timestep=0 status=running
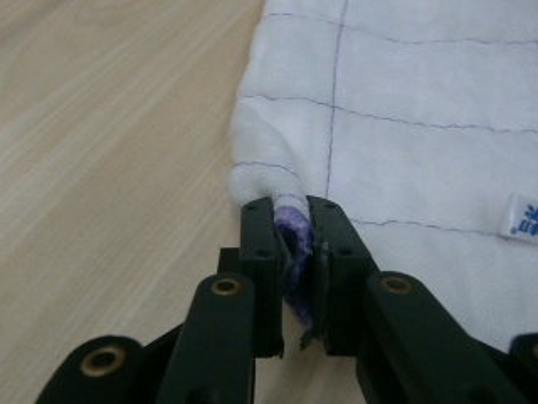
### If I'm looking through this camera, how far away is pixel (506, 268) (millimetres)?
105 mm

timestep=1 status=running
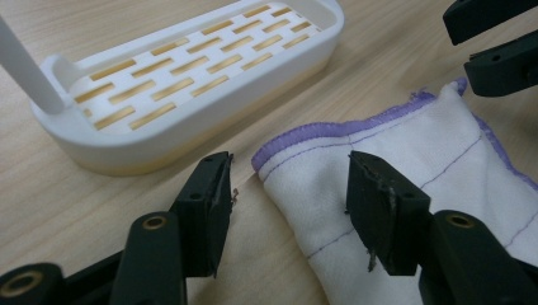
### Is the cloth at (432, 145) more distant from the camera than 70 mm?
yes

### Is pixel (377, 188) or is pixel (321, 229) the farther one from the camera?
pixel (321, 229)

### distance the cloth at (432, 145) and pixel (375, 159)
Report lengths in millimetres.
60 mm

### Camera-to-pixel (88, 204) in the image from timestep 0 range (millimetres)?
133 mm

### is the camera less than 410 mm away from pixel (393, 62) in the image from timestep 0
yes

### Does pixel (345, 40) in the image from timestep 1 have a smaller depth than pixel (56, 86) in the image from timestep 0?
no

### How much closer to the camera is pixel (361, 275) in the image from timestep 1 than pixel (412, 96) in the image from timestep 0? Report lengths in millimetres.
67 mm

